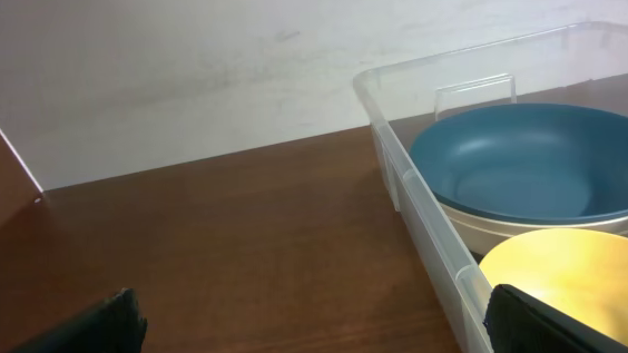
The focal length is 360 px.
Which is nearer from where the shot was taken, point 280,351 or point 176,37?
point 280,351

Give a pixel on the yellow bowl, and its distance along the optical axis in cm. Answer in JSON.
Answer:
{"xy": [585, 271], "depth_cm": 22.9}

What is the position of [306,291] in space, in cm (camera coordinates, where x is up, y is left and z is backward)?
(-10.5, 0.6, -33.0)

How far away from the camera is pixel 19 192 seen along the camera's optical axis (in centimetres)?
63.3

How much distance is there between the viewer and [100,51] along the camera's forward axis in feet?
1.847

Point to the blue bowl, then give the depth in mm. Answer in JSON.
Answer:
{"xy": [540, 160], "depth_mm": 367}

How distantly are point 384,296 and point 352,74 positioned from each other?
38.6cm

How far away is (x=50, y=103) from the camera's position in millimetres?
600

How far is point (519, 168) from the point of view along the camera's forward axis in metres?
0.370

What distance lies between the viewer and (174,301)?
355 millimetres

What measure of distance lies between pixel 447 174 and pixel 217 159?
0.406 meters

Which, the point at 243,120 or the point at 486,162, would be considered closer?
the point at 486,162

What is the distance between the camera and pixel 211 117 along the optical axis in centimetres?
61.5

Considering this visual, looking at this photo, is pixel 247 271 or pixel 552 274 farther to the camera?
pixel 247 271

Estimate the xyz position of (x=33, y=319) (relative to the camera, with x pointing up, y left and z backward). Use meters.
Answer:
(-0.149, 0.293, -0.378)

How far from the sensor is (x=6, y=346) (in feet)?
1.150

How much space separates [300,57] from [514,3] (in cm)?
33.3

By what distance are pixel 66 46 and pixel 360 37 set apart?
45.4 cm

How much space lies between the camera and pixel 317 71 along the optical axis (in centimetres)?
58.1
